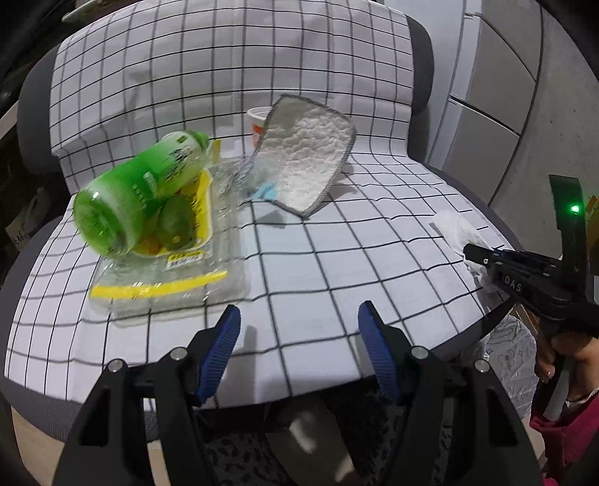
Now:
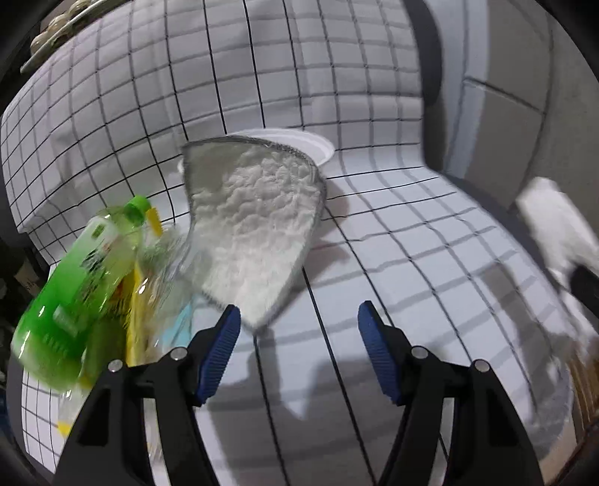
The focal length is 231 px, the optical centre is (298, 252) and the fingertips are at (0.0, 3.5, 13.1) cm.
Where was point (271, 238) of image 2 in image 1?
[314, 164]
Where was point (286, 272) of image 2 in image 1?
[323, 185]
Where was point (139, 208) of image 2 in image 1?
[201, 140]
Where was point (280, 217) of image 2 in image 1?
[323, 151]
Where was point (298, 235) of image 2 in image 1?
[333, 163]
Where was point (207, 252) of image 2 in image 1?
[266, 170]
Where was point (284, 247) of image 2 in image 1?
[322, 171]
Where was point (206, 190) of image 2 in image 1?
[280, 127]
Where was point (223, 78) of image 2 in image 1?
[278, 66]
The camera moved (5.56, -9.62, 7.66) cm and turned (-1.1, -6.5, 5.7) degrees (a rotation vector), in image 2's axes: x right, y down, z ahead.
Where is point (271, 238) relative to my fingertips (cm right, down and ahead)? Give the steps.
Match in image 1: (314, 164)
Lens distortion: too large to triangulate
Depth ≈ 16.4 cm
Right of the camera = (x - centre x) × depth / focal length = (271 - 298) × 16.4 / 231 = -1.9 cm
Down from the camera = (y - centre y) × depth / focal length = (238 - 252) × 16.4 / 231 = -1.0 cm
From the fingertips = (right, down, depth) - fingertips = (-1.9, -1.0, 16.4) - (0.0, 3.5, 13.1) = (-1.9, -4.5, 3.3) cm
If I closed now, would that point be between the fingertips? no
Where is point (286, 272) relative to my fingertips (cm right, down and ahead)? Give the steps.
Match in image 1: (323, 185)
Lens distortion: small
Corrected for the turn = (323, 185) rotated by (1.1, 6.5, -5.7) degrees = (343, 175)
Disparity in y = 175 - 272 = -97 px
Pixels from centre = 175 - 252 = -77 px
Depth = (focal length × move down - pixels from centre × move ahead) / disparity = (231 × (-9.62) - (-77) × 7.66) / (-97) = (-2222.22 - (-589.82)) / (-97) = -1632.4 / (-97) = 16.8 cm
Right of the camera = (x - centre x) × depth / focal length = (286 - 298) × 16.8 / 231 = -0.9 cm
Down from the camera = (y - centre y) × depth / focal length = (272 - 252) × 16.8 / 231 = 1.5 cm
From the fingertips = (right, down, depth) - fingertips = (-0.9, 1.5, 16.8) - (0.0, 3.5, 13.1) = (-0.9, -2.0, 3.7) cm
If I closed now, would that point be between the fingertips? no
